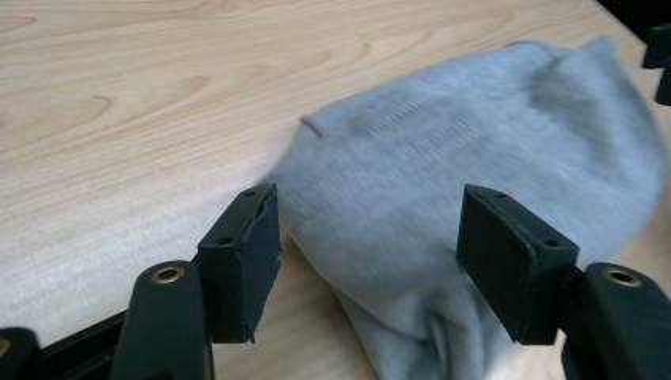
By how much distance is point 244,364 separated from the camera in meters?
0.134

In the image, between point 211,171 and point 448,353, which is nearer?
point 448,353

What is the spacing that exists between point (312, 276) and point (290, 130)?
82 mm

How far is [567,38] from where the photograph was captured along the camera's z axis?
13.24 inches

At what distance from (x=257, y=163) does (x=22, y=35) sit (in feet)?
0.451

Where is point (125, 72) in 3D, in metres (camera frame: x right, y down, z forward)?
(-0.112, -0.063, 0.183)

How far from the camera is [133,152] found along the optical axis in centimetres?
16.3

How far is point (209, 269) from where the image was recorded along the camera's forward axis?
2.75 inches

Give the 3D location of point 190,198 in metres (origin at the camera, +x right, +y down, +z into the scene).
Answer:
(-0.068, 0.004, 0.160)

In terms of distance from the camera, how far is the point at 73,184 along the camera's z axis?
0.488 ft

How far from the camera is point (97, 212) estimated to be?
146mm

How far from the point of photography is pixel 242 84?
0.200m

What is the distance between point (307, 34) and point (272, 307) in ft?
0.595

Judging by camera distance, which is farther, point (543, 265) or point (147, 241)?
point (147, 241)

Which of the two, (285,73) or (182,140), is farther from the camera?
(285,73)

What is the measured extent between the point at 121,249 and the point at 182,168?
0.045m

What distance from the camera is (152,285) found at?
64 millimetres
